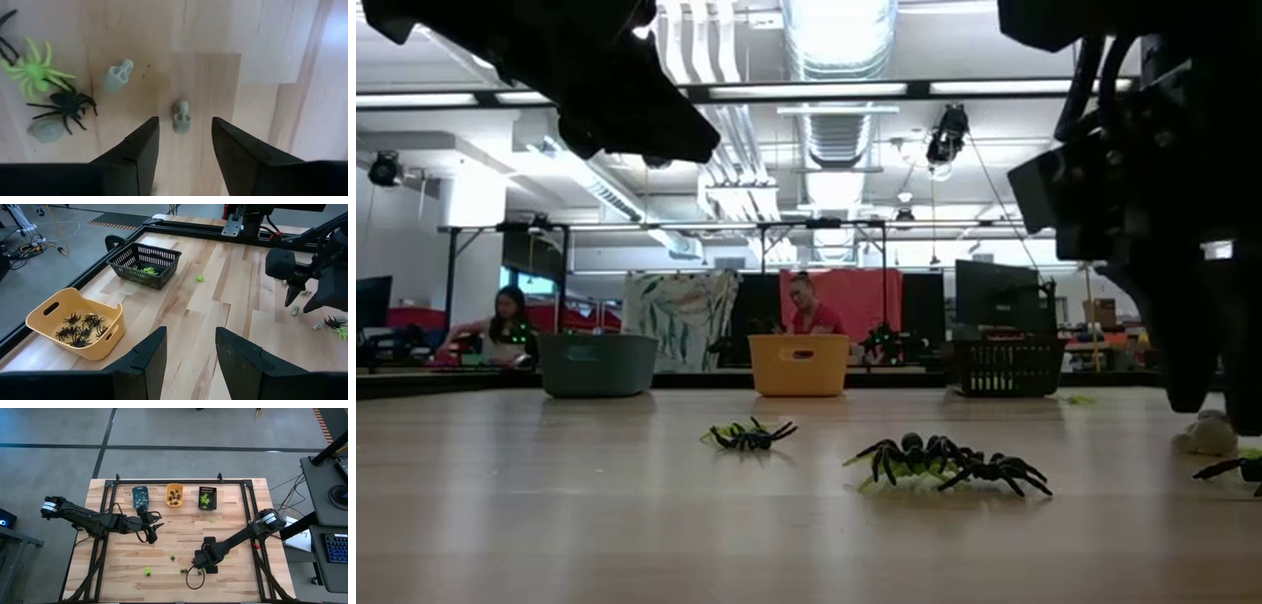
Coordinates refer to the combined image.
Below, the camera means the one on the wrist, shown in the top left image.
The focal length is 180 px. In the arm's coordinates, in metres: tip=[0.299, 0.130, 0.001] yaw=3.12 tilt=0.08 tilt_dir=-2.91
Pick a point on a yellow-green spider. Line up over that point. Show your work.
Yellow-green spider: at (32, 68)
Spot straight below the gripper: (190, 127)
Gap right in the image ≈ -0.082 m
Gap up in the image ≈ 0.037 m
Image right, in the arm's axes = (cos(yaw), sin(yaw)) = (cos(3.12), sin(3.12)) = (-1.000, 0.022)
Image up, in the arm's axes = (-sin(yaw), cos(yaw)) = (-0.022, -1.000)
Move = gap right * image right + gap up * image up = -0.082 * (-1.000, 0.022) + 0.037 * (-0.022, -1.000) = (0.081, -0.039) m
Target = tip + move = (0.299, 0.130) + (0.081, -0.039) = (0.380, 0.091) m
Length of the move = sqrt(0.081^2 + (-0.039)^2) = 0.090 m
Lined up before the move (within 0.02 m)? 0.090 >= 0.02, so no
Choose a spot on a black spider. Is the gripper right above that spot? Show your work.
Black spider: at (64, 106)
Spot straight below the gripper: (190, 127)
Gap right in the image ≈ -0.070 m
Gap up in the image ≈ 0.016 m
Image right, in the arm's axes = (cos(yaw), sin(yaw)) = (cos(3.12), sin(3.12)) = (-1.000, 0.022)
Image up, in the arm's axes = (-sin(yaw), cos(yaw)) = (-0.022, -1.000)
Move = gap right * image right + gap up * image up = -0.070 * (-1.000, 0.022) + 0.016 * (-0.022, -1.000) = (0.070, -0.018) m
Target = tip + move = (0.299, 0.130) + (0.070, -0.018) = (0.369, 0.112) m
Length of the move = sqrt(0.070^2 + (-0.018)^2) = 0.072 m
Lined up (within 0.02 m)? 0.072 >= 0.02, so no
